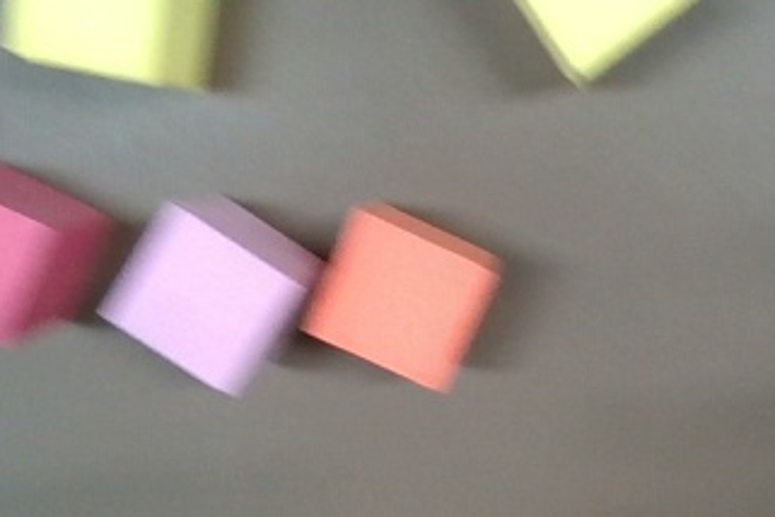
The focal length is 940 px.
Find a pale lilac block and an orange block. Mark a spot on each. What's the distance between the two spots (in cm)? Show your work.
Pale lilac block: at (211, 288), depth ~ 39.8 cm
Orange block: at (404, 293), depth ~ 40.3 cm
Gap across the image ~ 8.2 cm
Depth gap = 40.3 - 39.8 = 0.5 cm
Distance = sqrt(gap across the image**2 + depth gap**2) = sqrt(8.2**2 + 0.5**2) = 8.2 cm
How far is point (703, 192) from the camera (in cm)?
45.3
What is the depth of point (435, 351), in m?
0.41
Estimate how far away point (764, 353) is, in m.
0.47
